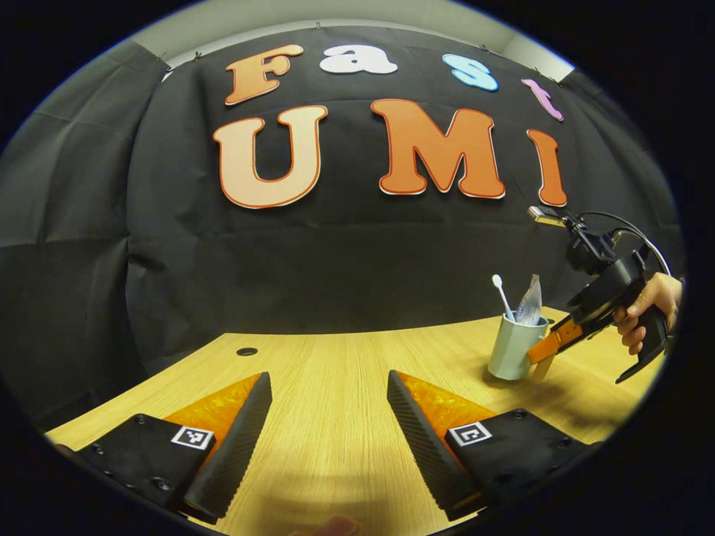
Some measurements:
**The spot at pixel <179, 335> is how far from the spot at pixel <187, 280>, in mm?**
About 188 mm

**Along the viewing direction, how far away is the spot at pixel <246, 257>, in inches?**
About 20.9 in

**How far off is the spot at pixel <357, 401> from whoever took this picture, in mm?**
About 314 mm

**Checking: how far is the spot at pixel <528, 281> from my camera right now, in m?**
About 0.607 m

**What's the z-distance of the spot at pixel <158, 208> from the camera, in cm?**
About 43.8 cm

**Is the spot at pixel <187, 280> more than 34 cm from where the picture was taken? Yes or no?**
Yes

